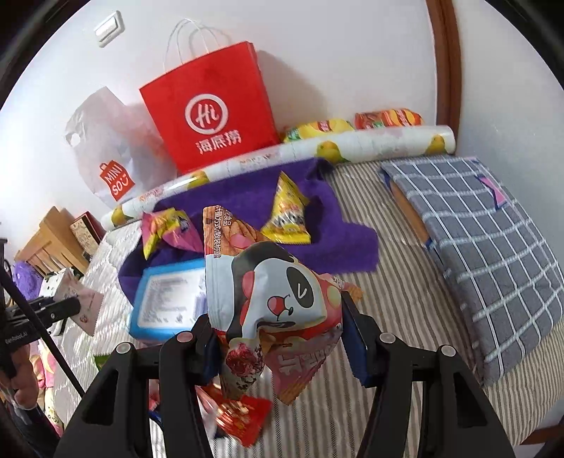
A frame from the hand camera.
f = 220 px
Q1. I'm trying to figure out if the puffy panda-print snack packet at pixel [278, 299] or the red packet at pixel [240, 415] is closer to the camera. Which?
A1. The puffy panda-print snack packet.

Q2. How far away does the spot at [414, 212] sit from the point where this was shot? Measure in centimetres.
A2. 25.2 cm.

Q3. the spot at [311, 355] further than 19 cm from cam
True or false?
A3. False.

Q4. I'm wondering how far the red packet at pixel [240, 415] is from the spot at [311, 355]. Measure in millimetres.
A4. 121 mm.

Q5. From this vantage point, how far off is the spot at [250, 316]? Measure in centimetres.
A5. 7.0 cm.

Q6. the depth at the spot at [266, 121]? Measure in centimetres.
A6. 37.1 cm.

